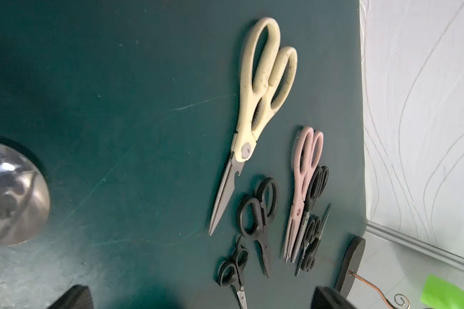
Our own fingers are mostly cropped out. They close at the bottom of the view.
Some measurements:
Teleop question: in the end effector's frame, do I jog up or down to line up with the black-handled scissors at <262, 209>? Down
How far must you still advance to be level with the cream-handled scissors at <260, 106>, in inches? Approx. 6.9 in
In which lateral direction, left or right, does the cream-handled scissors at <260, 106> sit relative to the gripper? Right
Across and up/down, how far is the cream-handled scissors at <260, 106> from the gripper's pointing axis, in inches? Right: 2.2 in and up: 1.2 in
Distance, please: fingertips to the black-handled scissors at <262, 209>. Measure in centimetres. Approx. 20.5 cm
